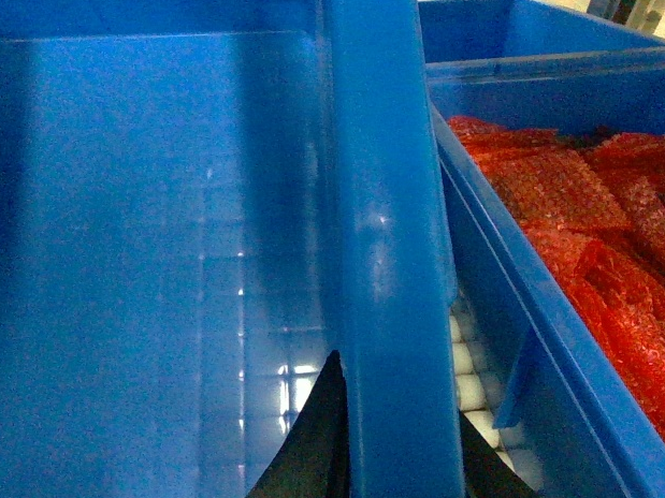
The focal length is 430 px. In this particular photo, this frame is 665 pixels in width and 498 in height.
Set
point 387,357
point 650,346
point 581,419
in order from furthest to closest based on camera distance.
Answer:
point 650,346 → point 581,419 → point 387,357

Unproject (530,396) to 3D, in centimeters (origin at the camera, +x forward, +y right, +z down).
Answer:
(25.1, 11.8, 8.8)

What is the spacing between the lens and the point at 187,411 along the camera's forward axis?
0.667ft

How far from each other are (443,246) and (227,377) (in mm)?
170

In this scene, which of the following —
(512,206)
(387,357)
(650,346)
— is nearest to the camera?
(387,357)

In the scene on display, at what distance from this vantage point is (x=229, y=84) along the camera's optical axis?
26.9 cm

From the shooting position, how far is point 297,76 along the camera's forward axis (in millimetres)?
271

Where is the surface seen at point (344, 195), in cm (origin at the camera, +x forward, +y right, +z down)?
(7.0, 0.2, -0.9)

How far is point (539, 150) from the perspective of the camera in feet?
1.578

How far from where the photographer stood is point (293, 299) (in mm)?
232

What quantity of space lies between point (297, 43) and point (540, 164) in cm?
30.5

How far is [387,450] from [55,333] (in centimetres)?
21.7

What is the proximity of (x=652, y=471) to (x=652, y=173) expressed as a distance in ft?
1.340

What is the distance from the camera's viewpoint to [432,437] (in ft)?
0.205

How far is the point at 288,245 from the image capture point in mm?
241

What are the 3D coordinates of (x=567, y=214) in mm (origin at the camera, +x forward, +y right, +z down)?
(404, 223, -33)

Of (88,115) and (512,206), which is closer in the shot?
(88,115)

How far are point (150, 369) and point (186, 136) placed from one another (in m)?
0.131

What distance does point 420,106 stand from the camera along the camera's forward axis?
7.3 centimetres

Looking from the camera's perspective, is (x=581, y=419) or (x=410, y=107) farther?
(x=581, y=419)

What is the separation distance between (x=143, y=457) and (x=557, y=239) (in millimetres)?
339

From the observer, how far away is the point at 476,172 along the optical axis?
0.306 m

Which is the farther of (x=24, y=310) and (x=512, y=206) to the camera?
(x=512, y=206)
